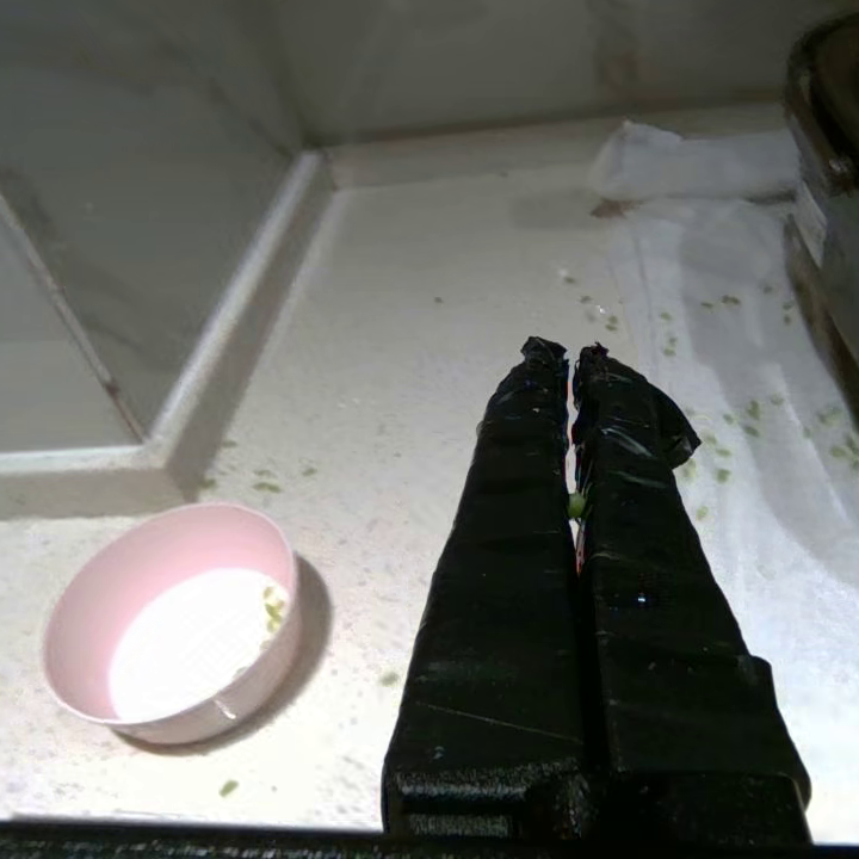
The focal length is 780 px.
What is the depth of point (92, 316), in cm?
40.8
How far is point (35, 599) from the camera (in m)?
0.436
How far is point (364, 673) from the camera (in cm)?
37.6
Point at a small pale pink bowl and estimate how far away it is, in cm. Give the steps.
Location: (202, 538)
Opposite edges: (49, 623), (300, 623)
Size in pixels = 300 - 49 = 251 px
Actual size ≈ 12.1 cm
Distance from the camera = focal length · actual size / size in pixels = 780 · 12.1 / 251 = 37.6 cm
